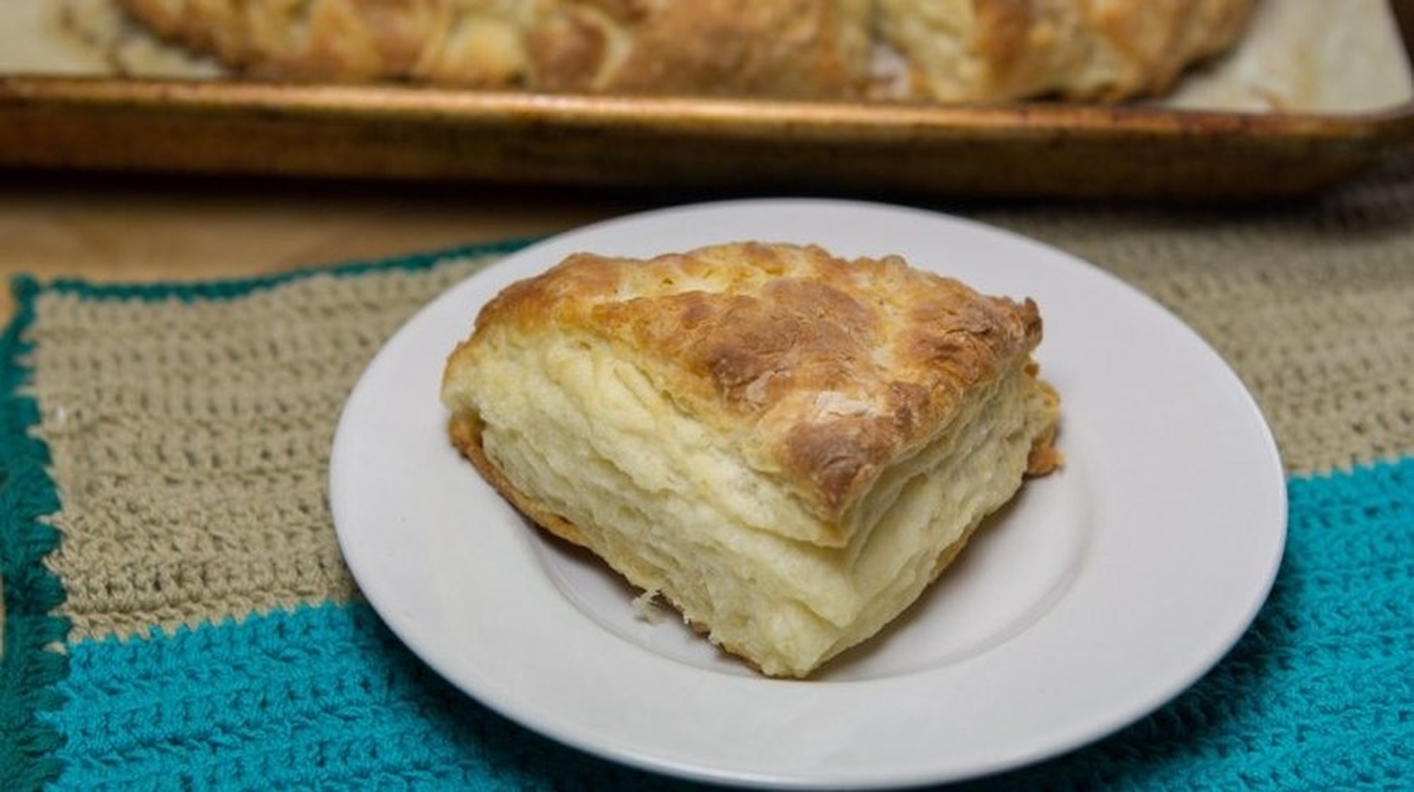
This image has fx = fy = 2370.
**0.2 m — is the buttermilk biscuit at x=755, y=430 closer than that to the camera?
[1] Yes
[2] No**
[2]

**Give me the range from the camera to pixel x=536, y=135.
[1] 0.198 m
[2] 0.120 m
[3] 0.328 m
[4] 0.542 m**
[4]

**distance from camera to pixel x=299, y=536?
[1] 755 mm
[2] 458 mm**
[2]

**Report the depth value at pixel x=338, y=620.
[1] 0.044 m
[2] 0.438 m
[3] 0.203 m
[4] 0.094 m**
[2]

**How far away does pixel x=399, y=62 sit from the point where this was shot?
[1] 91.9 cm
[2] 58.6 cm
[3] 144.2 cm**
[2]

